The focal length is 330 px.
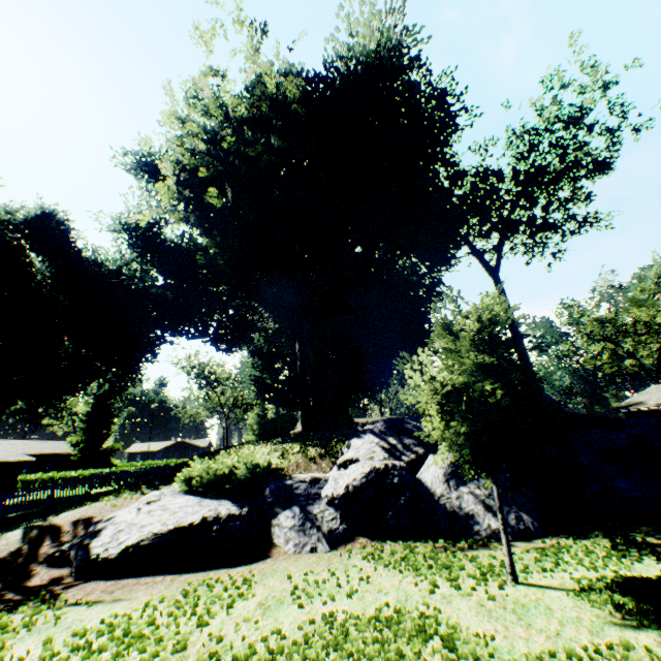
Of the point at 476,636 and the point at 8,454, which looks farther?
the point at 8,454

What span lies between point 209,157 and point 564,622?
24885 millimetres

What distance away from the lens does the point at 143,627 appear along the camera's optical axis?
461 centimetres

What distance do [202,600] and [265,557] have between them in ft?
7.01

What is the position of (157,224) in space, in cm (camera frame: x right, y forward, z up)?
(-1358, 2595, 831)

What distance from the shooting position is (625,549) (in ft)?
21.0

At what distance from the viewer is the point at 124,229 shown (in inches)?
1096

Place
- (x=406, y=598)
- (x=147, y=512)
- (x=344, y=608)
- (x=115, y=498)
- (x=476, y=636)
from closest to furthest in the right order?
1. (x=476, y=636)
2. (x=344, y=608)
3. (x=406, y=598)
4. (x=147, y=512)
5. (x=115, y=498)

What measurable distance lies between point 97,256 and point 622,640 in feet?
114

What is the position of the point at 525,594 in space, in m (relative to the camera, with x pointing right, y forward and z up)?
(2.90, 4.93, -3.93)

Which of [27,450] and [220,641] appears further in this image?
[27,450]

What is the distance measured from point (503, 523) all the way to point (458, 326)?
3.40 meters

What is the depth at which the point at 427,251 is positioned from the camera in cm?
2634

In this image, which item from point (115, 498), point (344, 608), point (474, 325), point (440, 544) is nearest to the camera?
point (344, 608)

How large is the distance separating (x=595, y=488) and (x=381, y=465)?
608 centimetres

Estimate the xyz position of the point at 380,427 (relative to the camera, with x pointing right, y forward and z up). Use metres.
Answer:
(1.68, 11.09, -3.24)

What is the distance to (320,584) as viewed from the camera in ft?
18.9

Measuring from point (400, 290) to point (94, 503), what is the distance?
101ft

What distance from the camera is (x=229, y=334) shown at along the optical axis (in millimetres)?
28141

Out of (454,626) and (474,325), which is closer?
(454,626)

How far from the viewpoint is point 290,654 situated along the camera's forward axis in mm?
3805

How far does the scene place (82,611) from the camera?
5.30 m

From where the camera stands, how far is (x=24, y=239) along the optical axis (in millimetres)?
29797
